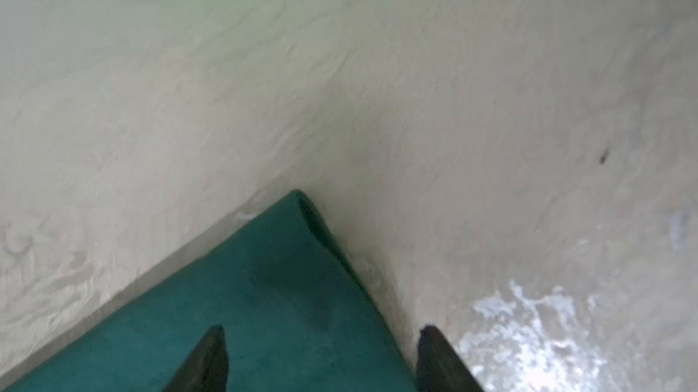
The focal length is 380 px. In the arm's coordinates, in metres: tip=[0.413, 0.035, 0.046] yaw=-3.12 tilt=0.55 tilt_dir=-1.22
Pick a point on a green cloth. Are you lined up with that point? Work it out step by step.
Green cloth: pixel (256, 306)
Going straight down, the gripper lands at: (334, 318)
Error right in the picture ~ -0.025 m
Error up in the picture ~ 0.003 m
Picture right, in the arm's axes = (cos(yaw), sin(yaw)) = (cos(-3.12), sin(-3.12)) = (-1.000, -0.022)
Picture up, in the arm's axes = (-sin(yaw), cos(yaw)) = (0.022, -1.000)
Move = error right * picture right + error up * picture up = -0.025 * (-1.000, -0.022) + 0.003 * (0.022, -1.000) = (0.025, -0.002) m
Target = tip + move = (0.413, 0.035) + (0.025, -0.002) = (0.438, 0.033) m
Length of the move = sqrt(0.025**2 + (-0.002)**2) = 0.025 m
Lined up (within 0.02 m)? 0.025 >= 0.02, so no
